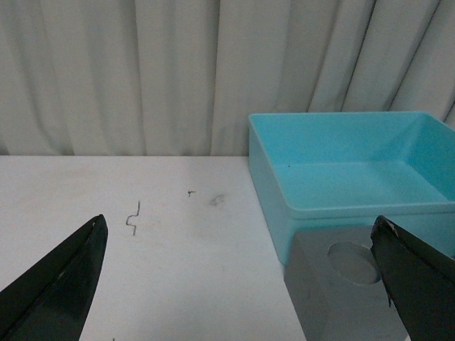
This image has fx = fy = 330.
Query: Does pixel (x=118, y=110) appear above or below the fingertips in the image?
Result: above
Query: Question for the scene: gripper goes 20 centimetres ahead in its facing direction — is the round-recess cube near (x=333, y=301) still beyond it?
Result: nope
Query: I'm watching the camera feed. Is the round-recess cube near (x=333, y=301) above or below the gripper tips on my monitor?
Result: below
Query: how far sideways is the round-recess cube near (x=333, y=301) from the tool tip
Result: right 4.0 inches
